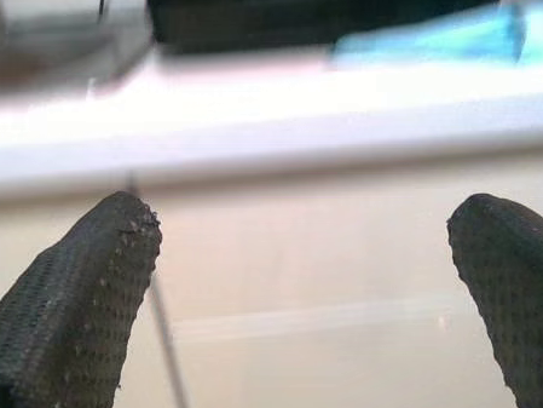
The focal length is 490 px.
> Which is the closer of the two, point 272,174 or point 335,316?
point 272,174
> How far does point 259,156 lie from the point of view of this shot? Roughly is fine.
~0.31 metres
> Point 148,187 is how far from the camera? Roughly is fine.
~0.32 metres
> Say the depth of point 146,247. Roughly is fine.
~0.10 metres
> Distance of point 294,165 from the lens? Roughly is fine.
~0.31 metres
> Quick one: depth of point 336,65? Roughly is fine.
~0.38 metres
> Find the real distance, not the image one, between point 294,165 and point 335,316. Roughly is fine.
~0.13 metres
